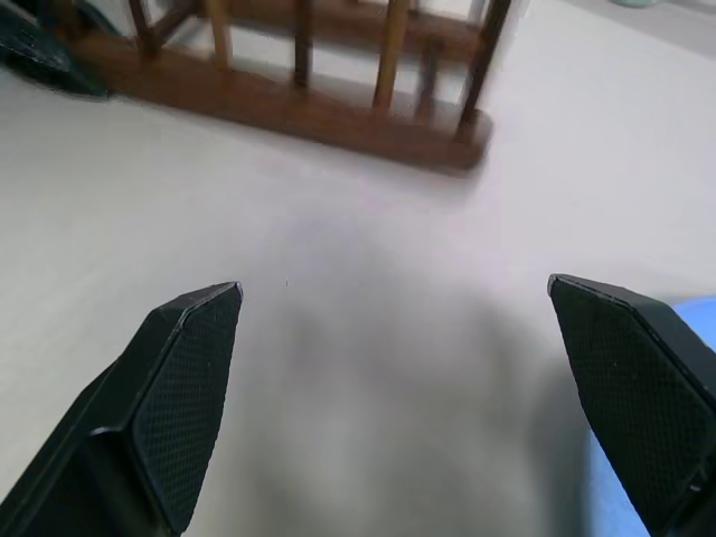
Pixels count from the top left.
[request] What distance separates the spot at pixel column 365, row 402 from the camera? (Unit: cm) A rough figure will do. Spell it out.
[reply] thirteen centimetres
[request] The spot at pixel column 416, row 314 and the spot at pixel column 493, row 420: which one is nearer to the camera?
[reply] the spot at pixel column 493, row 420
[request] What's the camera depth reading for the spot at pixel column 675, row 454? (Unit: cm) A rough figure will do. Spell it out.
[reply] six centimetres
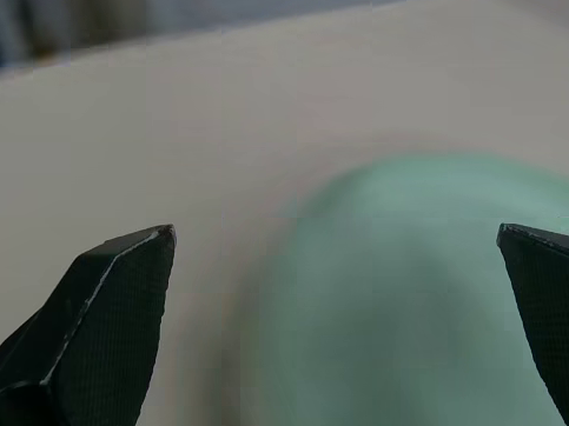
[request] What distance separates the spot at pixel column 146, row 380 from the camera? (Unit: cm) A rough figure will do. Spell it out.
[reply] eight centimetres
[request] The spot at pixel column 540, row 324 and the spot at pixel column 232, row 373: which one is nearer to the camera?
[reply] the spot at pixel column 540, row 324
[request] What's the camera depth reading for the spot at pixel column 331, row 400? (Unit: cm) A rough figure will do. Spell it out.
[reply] fourteen centimetres
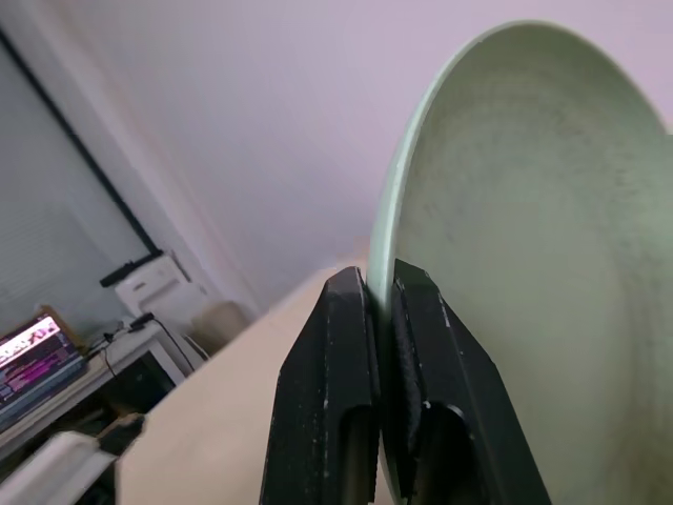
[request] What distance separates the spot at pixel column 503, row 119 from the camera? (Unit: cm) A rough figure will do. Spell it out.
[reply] fourteen centimetres
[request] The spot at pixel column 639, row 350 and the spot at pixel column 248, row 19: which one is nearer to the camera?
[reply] the spot at pixel column 639, row 350
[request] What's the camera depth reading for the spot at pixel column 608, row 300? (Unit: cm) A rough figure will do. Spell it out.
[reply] seventeen centimetres
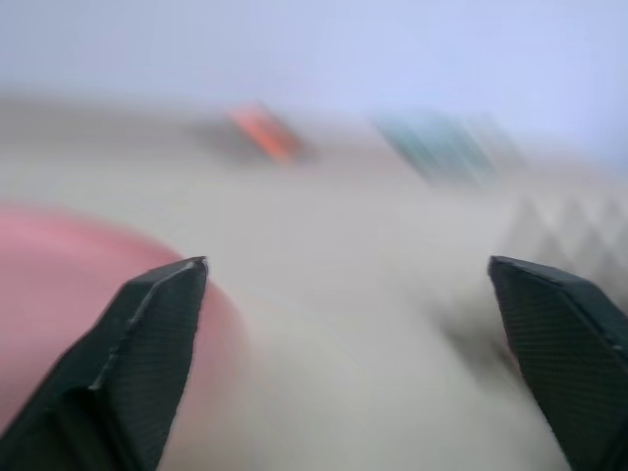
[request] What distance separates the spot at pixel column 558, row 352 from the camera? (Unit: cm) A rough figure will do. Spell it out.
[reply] seven centimetres
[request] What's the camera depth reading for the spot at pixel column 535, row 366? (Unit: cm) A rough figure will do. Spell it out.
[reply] eight centimetres
